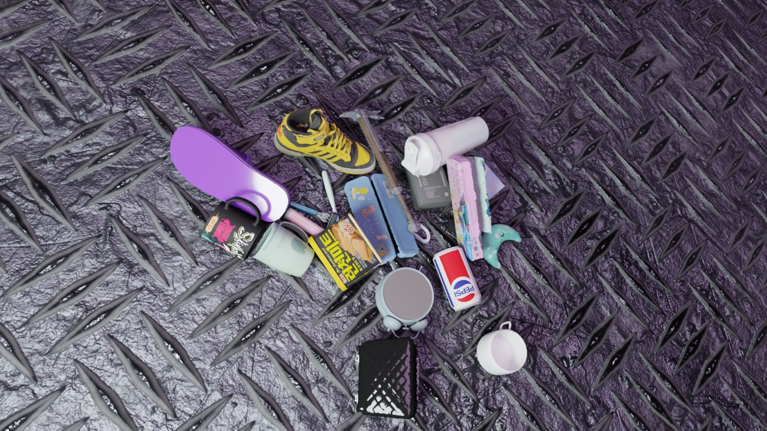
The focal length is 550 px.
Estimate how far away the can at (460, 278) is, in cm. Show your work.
Edge pixels: (445, 249), (469, 307)
Actual span across the line of sight ≈ 13.9 cm
Span in the image = sqrt((469 - 445)^2 + (307 - 249)^2) = 63 px
Depth = focal length * actual span / span in the image = 550 * 13.9 / 63 = 121.3 cm
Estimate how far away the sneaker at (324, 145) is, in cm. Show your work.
Edge pixels: (277, 128), (375, 159)
Actual span across the line of sight ≈ 22.7 cm
Span in the image = sqrt((375 - 277)^2 + (159 - 128)^2) = 103 px
Depth = focal length * actual span / span in the image = 550 * 22.7 / 103 = 121.2 cm
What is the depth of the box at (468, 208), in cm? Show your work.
Edge pixels: (463, 156), (477, 260)
Actual span across the line of sight ≈ 23.4 cm
Span in the image = sqrt((477 - 463)^2 + (260 - 156)^2) = 105 px
Depth = focal length * actual span / span in the image = 550 * 23.4 / 105 = 122.6 cm
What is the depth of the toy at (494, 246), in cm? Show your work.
Edge pixels: (511, 227), (485, 260)
Actual span across the line of sight ≈ 9.9 cm
Span in the image = sqrt((511 - 485)^2 + (260 - 227)^2) = 42 px
Depth = focal length * actual span / span in the image = 550 * 9.9 / 42 = 129.6 cm
